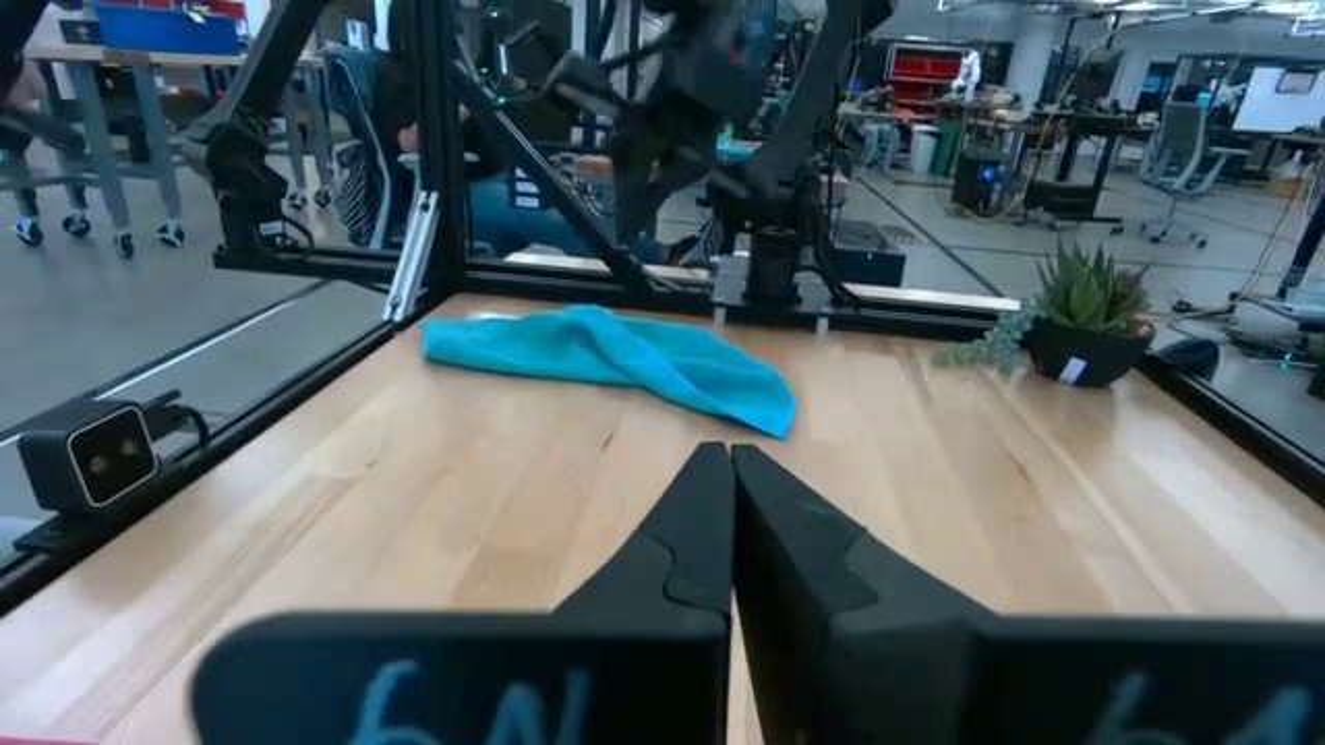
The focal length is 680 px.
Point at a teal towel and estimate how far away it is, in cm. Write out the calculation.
Location: (586, 344)
Edge pixels: (449, 318), (791, 394)
Size in the image = sqrt((791 - 449)^2 + (394 - 318)^2) = 350 px
Physical size: about 30.5 cm
Distance = focal length * physical size / size in the image = 680 * 30.5 / 350 = 59.3 cm
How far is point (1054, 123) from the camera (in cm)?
442.8
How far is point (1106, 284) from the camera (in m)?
0.567
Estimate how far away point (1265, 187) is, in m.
4.299
